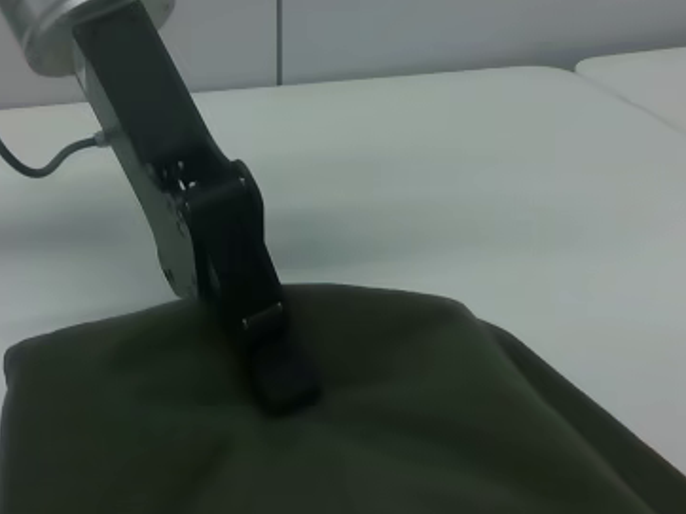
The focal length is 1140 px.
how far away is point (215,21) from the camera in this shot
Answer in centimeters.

Close to 76.5 centimeters.

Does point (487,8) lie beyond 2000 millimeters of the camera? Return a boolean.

False

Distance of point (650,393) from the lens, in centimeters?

The camera is 43.3 centimeters from point (650,393).

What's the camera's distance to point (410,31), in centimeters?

It's 81.3 centimeters away.

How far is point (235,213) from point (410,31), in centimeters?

Looks like 47.2 centimeters.

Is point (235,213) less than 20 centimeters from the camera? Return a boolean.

False

